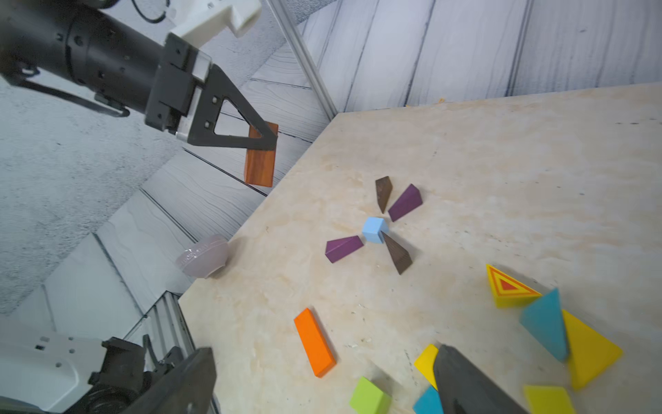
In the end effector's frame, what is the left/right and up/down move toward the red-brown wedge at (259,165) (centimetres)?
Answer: 6.7 to the left, 3.1 up
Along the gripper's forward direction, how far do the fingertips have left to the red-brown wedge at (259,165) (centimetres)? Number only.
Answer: 16.2
